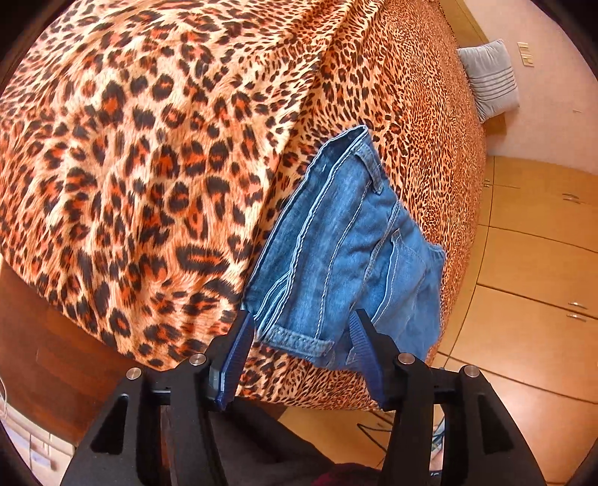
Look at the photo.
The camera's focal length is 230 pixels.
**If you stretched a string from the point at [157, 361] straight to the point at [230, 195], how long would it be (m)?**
0.124

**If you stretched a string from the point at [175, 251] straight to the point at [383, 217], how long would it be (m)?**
0.168

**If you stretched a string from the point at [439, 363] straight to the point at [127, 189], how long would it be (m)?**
1.236

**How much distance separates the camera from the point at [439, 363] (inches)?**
34.7

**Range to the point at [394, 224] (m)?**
0.213

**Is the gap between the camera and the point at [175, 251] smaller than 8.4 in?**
yes

